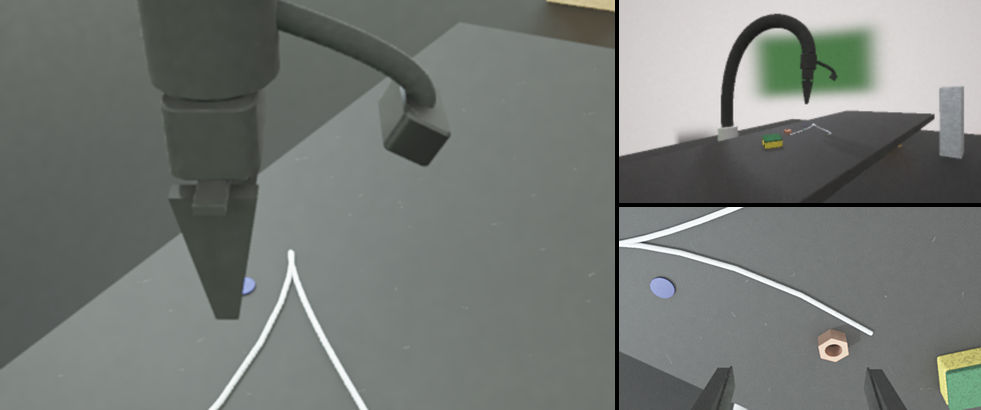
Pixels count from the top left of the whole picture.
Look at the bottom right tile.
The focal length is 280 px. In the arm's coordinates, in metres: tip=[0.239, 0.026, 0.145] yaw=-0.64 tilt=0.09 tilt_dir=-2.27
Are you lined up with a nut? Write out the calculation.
Nut: pixel (834, 350)
Where the gripper would land: (800, 265)
Offset right in the image ≈ 0.033 m
Offset up in the image ≈ -0.089 m
Image right, in the arm's axes = (cos(yaw), sin(yaw)) = (cos(-0.64), sin(-0.64)) = (0.802, -0.597)
Image up, in the arm's axes = (-sin(yaw), cos(yaw)) = (0.597, 0.802)
Move = offset right · image right + offset up · image up = 0.033 · (0.802, -0.597) + (-0.089) · (0.597, 0.802) = (-0.027, -0.091) m
Target = tip + move = (0.239, 0.026) + (-0.027, -0.091) = (0.212, -0.065) m
Distance to move = √((-0.027)² + (-0.091)²) = 0.095 m
Lined up (within 0.02 m)? 0.095 ≥ 0.02, so no
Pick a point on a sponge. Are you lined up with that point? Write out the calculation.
Sponge: pixel (967, 378)
Where the gripper would land: (800, 265)
Offset right in the image ≈ 0.153 m
Offset up in the image ≈ -0.102 m
Image right, in the arm's axes = (cos(yaw), sin(yaw)) = (cos(-0.64), sin(-0.64)) = (0.802, -0.597)
Image up, in the arm's axes = (-sin(yaw), cos(yaw)) = (0.597, 0.802)
Move = offset right · image right + offset up · image up = 0.153 · (0.802, -0.597) + (-0.102) · (0.597, 0.802) = (0.062, -0.173) m
Target = tip + move = (0.239, 0.026) + (0.062, -0.173) = (0.301, -0.147) m
Distance to move = √(0.062² + (-0.173)²) = 0.184 m
Lined up (within 0.02 m)? 0.184 ≥ 0.02, so no
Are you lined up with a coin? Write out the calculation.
Coin: pixel (662, 287)
Where the gripper would land: (800, 265)
Offset right in the image ≈ -0.117 m
Offset up in the image ≈ -0.020 m
Image right, in the arm's axes = (cos(yaw), sin(yaw)) = (cos(-0.64), sin(-0.64)) = (0.802, -0.597)
Image up, in the arm's axes = (-sin(yaw), cos(yaw)) = (0.597, 0.802)
Move = offset right · image right + offset up · image up = -0.117 · (0.802, -0.597) + (-0.020) · (0.597, 0.802) = (-0.106, 0.054) m
Target = tip + move = (0.239, 0.026) + (-0.106, 0.054) = (0.133, 0.080) m
Distance to move = √((-0.106)² + 0.054²) = 0.119 m
Lined up (within 0.02 m)? 0.119 ≥ 0.02, so no
